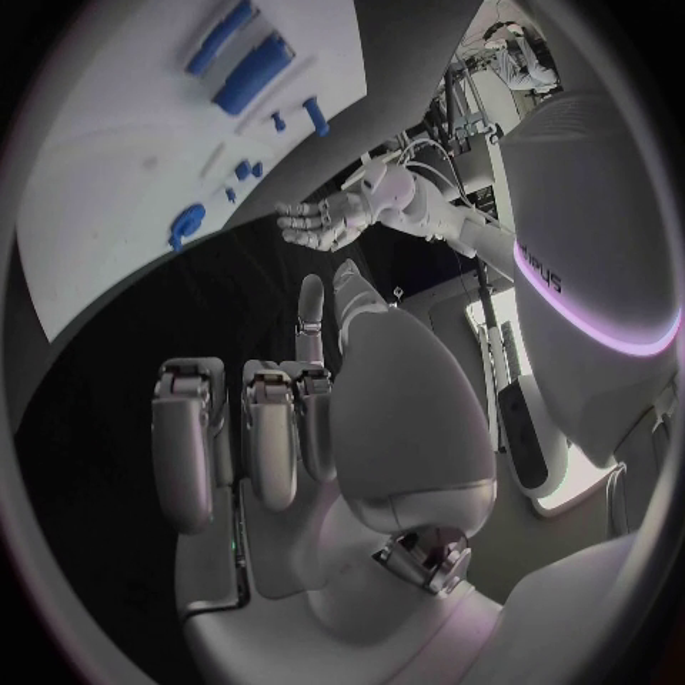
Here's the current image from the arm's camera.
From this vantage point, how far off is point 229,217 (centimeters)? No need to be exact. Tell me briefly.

Along the camera's viewing axis, point 229,217 is 36 centimeters out.

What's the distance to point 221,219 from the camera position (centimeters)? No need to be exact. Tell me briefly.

The z-distance from the camera to point 221,219 is 34 centimeters.

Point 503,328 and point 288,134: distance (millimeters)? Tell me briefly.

Point 288,134 lies at a distance from point 503,328 of about 765 millimeters.

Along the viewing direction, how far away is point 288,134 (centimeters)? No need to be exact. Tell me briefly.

The range from the camera to point 288,134 is 22 centimeters.

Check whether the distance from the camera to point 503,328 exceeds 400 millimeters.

yes

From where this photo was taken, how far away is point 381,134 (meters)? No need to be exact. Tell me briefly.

Point 381,134 is at a depth of 0.46 meters.

